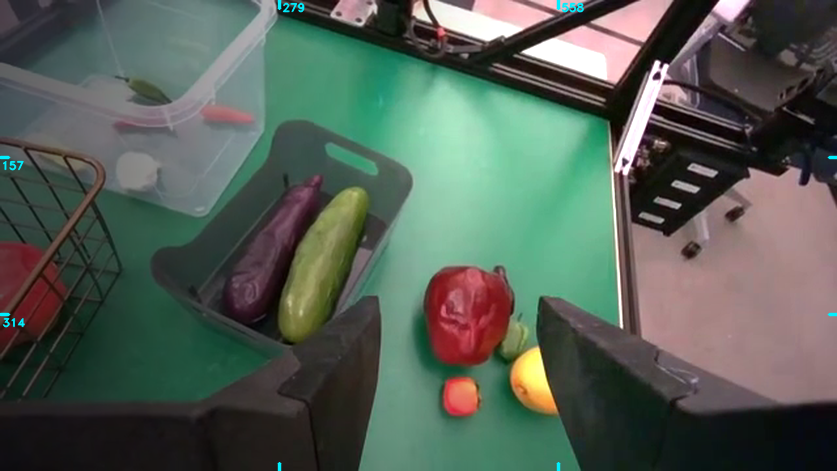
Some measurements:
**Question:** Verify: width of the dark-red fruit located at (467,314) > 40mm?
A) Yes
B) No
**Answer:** A) Yes

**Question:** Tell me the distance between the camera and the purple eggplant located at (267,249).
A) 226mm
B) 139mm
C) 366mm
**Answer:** C) 366mm

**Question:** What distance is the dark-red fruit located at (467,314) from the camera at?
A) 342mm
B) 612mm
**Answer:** A) 342mm

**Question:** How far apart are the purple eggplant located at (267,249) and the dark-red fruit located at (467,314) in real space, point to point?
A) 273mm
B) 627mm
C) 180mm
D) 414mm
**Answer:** C) 180mm

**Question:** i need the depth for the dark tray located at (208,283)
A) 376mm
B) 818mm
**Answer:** A) 376mm

